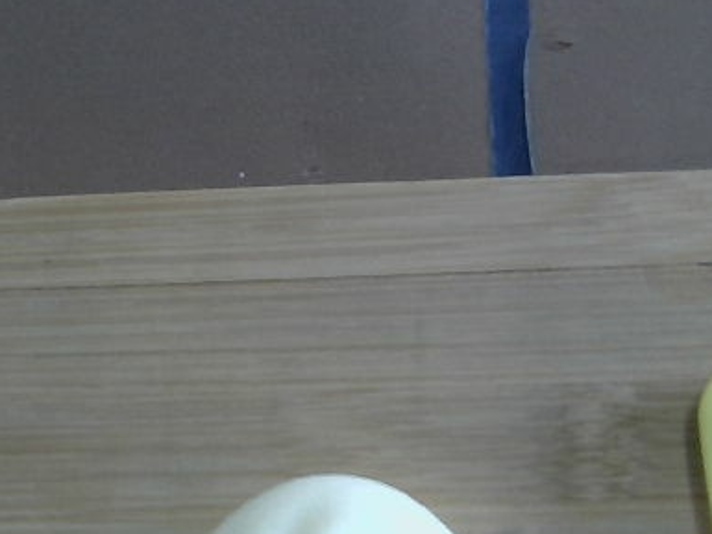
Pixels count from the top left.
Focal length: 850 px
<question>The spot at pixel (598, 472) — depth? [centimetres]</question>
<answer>17.0</answer>
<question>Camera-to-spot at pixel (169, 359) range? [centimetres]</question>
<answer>17.3</answer>
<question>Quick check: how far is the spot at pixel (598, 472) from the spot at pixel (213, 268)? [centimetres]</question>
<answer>8.6</answer>
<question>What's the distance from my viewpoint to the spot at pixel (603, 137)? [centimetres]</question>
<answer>19.4</answer>
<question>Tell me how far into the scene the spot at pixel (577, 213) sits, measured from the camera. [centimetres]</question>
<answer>17.6</answer>
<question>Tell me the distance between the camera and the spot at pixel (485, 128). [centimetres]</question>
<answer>19.4</answer>
